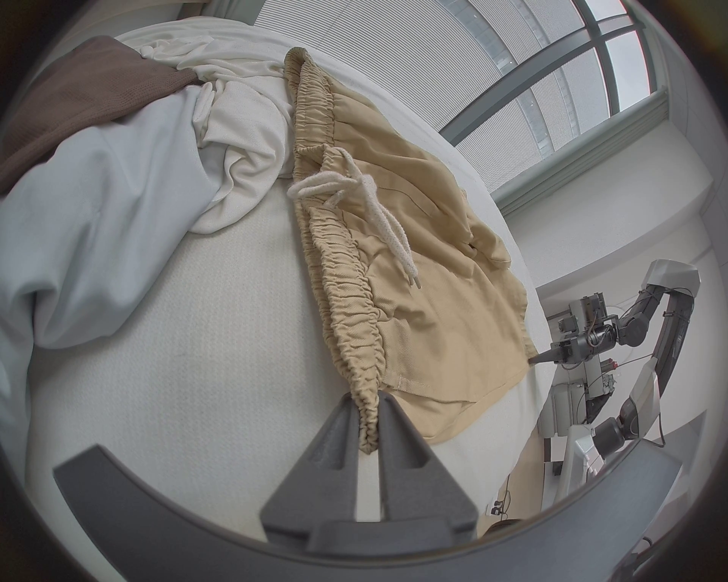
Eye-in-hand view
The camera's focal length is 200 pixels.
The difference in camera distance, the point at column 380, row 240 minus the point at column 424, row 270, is -4.3 centimeters.
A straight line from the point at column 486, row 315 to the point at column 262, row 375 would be 25.9 centimeters long.
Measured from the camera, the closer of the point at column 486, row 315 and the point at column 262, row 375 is the point at column 262, row 375.
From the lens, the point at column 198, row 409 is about 6.0 centimeters away.
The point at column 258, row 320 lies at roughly 9.3 centimeters from the camera.
